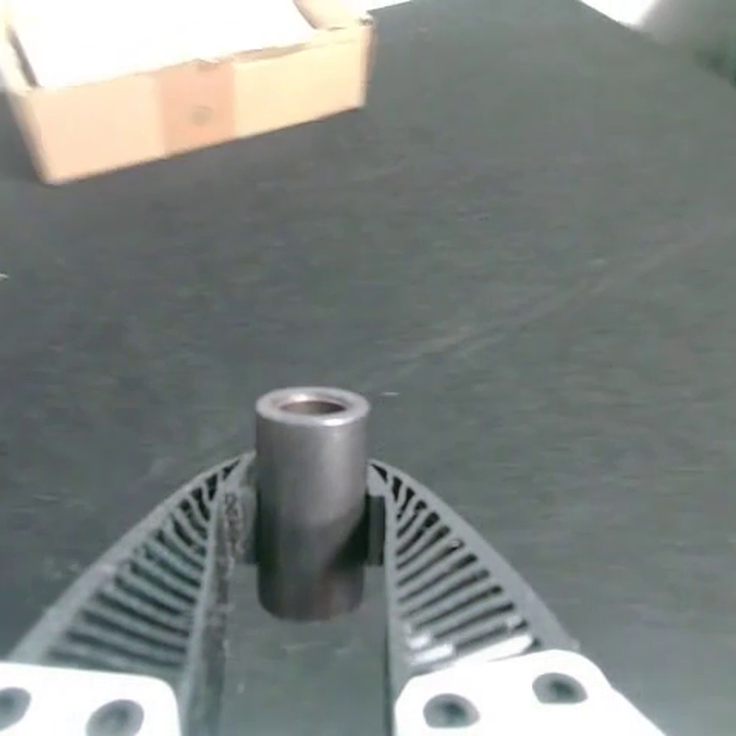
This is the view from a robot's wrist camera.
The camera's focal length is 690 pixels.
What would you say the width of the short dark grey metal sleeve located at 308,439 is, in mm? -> approximately 19 millimeters
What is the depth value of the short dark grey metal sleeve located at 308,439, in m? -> approximately 0.114 meters
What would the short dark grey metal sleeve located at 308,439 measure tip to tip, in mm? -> approximately 41 millimeters
